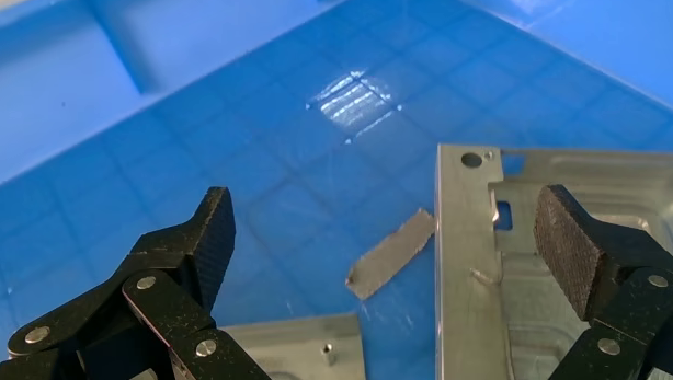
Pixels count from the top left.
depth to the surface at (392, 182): 11.3 inches.
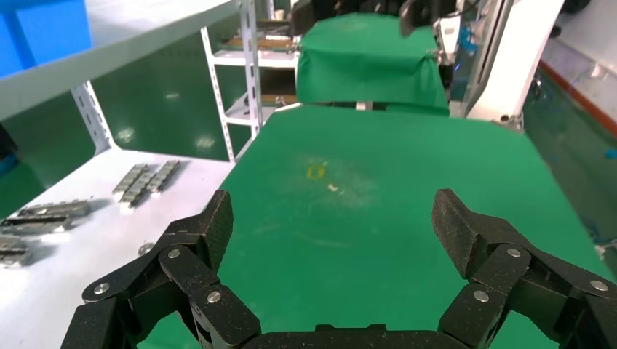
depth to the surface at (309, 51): 50.9 inches.
